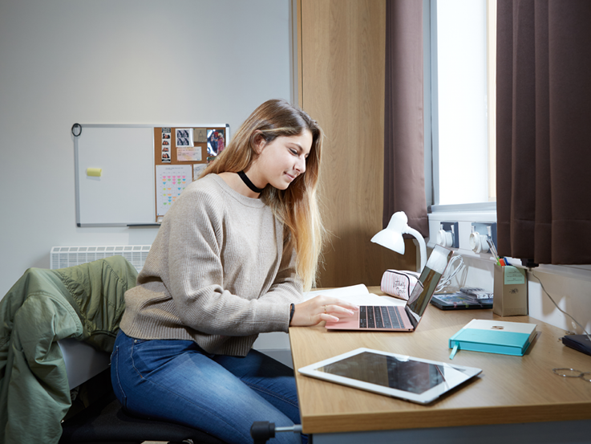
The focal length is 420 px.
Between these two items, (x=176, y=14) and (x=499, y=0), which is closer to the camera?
(x=499, y=0)

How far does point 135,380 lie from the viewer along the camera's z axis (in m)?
0.99

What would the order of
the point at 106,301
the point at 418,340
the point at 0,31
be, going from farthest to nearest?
the point at 0,31 → the point at 106,301 → the point at 418,340

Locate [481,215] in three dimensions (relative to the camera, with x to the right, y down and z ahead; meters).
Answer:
(0.61, -0.02, 1.38)

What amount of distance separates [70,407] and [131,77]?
2378 mm

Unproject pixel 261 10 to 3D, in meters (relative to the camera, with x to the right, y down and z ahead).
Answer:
(-0.23, -1.45, 2.89)

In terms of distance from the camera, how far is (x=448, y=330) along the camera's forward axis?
1.00m

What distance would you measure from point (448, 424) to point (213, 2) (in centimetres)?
301

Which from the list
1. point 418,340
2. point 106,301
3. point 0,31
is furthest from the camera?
point 0,31

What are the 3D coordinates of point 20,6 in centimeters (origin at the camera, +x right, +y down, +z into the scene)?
(-183, -143, 281)

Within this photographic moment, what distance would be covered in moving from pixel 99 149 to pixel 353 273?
1935mm

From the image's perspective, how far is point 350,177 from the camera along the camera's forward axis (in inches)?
78.4

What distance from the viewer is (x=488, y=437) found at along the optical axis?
1.98ft

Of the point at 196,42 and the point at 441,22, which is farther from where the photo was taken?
the point at 196,42

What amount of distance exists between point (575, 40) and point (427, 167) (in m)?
1.30

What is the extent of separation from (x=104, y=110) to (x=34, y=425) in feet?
7.88

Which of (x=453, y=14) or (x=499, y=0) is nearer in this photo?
(x=499, y=0)

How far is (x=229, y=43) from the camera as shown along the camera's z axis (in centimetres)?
288

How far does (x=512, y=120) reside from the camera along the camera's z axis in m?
1.00

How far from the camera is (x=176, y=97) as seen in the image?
9.39 feet

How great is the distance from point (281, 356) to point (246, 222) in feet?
6.01

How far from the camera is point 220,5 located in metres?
2.88

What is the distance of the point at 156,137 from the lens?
283cm
